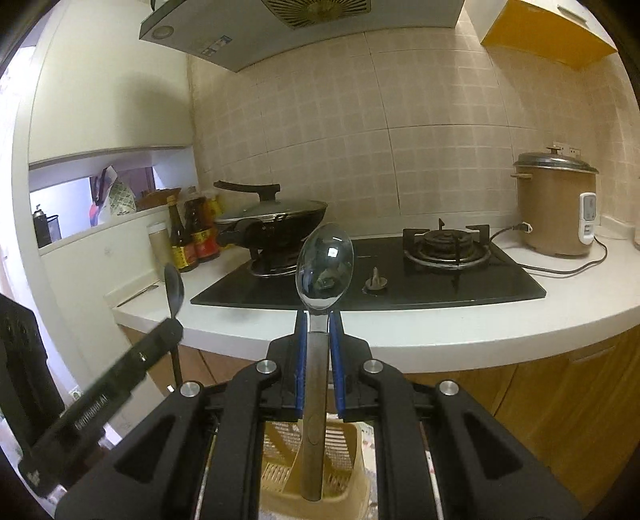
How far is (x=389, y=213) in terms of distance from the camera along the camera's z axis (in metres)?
0.81

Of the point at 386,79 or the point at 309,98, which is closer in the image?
the point at 386,79

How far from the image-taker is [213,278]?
0.67m

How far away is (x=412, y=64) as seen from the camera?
59.0 cm

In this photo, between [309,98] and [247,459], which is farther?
[309,98]

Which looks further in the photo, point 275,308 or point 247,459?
point 275,308

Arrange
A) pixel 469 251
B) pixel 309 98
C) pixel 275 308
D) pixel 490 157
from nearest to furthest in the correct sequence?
1. pixel 275 308
2. pixel 469 251
3. pixel 490 157
4. pixel 309 98

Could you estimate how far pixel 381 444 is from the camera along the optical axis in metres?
0.05

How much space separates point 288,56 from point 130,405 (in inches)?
54.18

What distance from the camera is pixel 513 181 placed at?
24.49 inches

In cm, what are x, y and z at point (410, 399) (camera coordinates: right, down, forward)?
(2.7, 4.2, 6.2)

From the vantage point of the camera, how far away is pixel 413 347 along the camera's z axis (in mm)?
279

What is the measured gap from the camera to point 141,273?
67.9cm

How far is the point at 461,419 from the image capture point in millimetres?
52

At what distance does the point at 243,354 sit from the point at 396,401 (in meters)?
0.37

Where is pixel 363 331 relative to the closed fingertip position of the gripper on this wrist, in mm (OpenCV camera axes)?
(60, 63, 199)

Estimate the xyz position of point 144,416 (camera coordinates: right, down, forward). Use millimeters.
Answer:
(-619, 553, 573)

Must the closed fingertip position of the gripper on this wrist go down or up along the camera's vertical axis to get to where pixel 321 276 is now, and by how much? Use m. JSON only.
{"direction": "up", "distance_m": 0.028}

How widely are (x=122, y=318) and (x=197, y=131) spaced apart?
0.84 metres

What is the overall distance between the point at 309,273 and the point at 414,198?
0.74 metres

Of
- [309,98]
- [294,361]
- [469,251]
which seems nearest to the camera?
[294,361]

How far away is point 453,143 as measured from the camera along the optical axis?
65.7 centimetres

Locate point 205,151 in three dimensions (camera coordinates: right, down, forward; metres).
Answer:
(-0.499, -0.476, 0.927)

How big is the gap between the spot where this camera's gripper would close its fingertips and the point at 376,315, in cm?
25.3

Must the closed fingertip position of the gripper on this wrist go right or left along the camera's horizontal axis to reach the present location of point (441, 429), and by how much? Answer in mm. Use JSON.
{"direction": "right", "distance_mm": 36}

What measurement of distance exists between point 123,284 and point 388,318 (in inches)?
30.65
